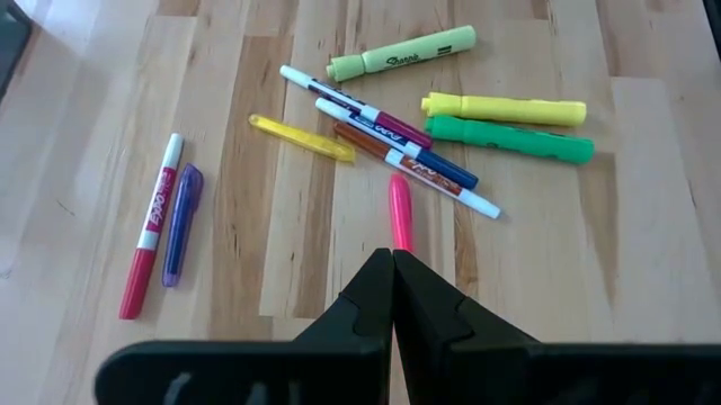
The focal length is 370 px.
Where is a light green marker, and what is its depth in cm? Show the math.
Location: (452, 41)
Endpoints: (327, 72), (475, 35)
Apparent size = sqrt((475 - 327)**2 + (72 - 35)**2) = 153 px
Actual size ~ 12.4 cm
Depth = focal length * actual size / apparent size = 370 * 12.4 / 153 = 30.0 cm
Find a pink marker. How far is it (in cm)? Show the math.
Location: (379, 117)
Endpoints: (280, 68), (430, 143)
Apparent size = sqrt((430 - 280)**2 + (143 - 68)**2) = 168 px
Actual size ~ 13.6 cm
Depth = focal length * actual size / apparent size = 370 * 13.6 / 168 = 30.0 cm
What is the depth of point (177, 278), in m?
0.25
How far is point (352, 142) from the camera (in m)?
0.28
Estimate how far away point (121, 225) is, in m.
0.26
